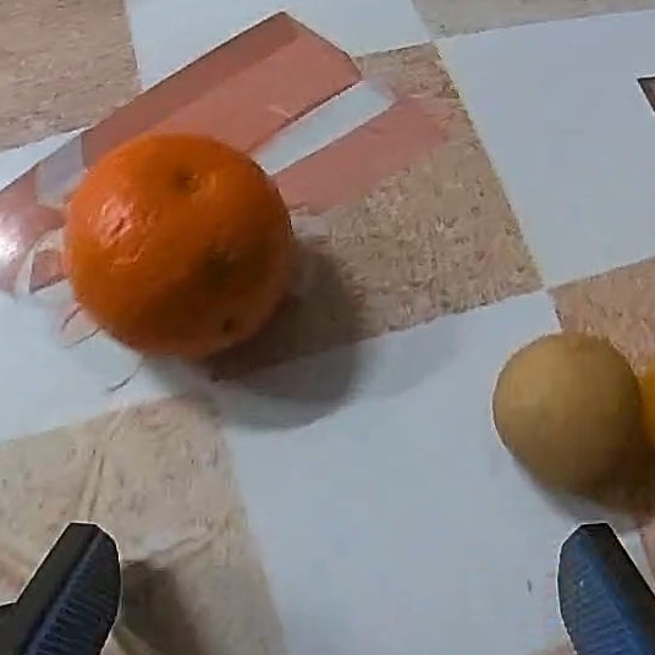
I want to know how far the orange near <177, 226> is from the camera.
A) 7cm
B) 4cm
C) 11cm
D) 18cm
C

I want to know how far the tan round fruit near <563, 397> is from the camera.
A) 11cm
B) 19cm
A

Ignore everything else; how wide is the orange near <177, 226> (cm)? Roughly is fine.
4cm

